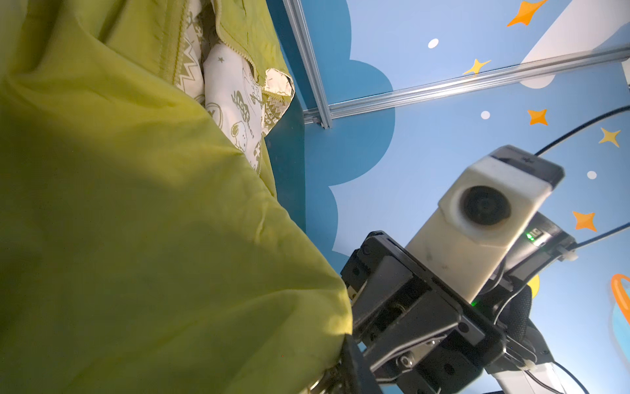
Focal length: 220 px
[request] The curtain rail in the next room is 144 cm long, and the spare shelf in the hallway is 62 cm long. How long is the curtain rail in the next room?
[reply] 144 cm
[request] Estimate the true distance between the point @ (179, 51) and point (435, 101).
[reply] I get 79.7 centimetres.
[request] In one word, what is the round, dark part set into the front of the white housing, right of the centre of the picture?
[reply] Lens
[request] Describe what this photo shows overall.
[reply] A large piece of yellow-green fabric with a patterned white lining fills the left side, and black and white robotic equipment with cables is on the right. Behind them is a blue wall decorated with clouds and stars, with metal framing across it. The view appears to be turned on its side.
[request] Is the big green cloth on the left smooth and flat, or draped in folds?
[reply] Draped in folds
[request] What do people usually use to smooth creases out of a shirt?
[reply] An iron
